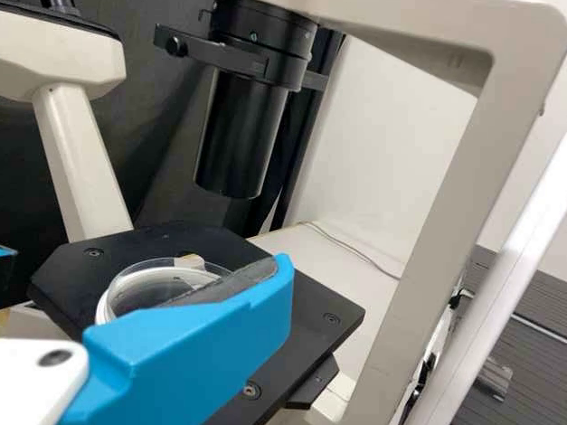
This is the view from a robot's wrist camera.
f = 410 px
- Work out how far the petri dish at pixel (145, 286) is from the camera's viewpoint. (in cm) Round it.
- It's roughly 27 cm from the lens.
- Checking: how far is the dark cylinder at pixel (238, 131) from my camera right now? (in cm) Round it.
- Approximately 23 cm.
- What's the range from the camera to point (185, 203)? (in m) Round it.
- The depth is 0.97 m.
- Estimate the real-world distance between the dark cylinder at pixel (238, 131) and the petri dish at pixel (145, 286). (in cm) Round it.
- Best guess: 12 cm.
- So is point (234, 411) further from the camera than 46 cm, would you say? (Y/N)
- N
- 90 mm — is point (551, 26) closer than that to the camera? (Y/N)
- N
